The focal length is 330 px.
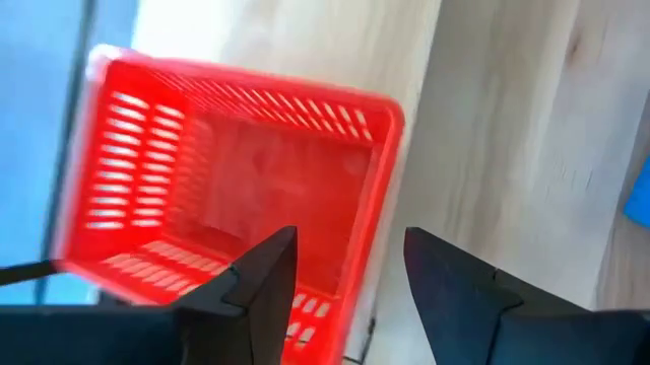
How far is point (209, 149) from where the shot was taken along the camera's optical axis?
21.6 centimetres

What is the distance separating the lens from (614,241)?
7.38 inches

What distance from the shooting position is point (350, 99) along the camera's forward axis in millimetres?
128

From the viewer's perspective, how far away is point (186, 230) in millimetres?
220

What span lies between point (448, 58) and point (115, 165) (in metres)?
0.213

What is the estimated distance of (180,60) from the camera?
0.153 meters

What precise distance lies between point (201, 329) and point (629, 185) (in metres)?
0.239

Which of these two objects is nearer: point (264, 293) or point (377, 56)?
point (264, 293)

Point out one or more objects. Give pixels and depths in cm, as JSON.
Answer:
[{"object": "red basket", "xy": [224, 193], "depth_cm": 21.3}]

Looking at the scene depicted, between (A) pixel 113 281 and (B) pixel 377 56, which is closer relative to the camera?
(A) pixel 113 281

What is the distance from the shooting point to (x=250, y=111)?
0.621 ft

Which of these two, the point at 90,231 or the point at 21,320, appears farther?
the point at 90,231

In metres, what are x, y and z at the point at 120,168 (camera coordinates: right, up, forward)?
(-0.117, 0.010, 0.184)

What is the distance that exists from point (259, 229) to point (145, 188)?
0.074 m

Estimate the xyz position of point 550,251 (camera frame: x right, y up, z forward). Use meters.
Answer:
(0.135, -0.040, 0.197)

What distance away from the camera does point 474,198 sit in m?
0.210

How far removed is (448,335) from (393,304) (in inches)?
6.07

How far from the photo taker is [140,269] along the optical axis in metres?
0.177
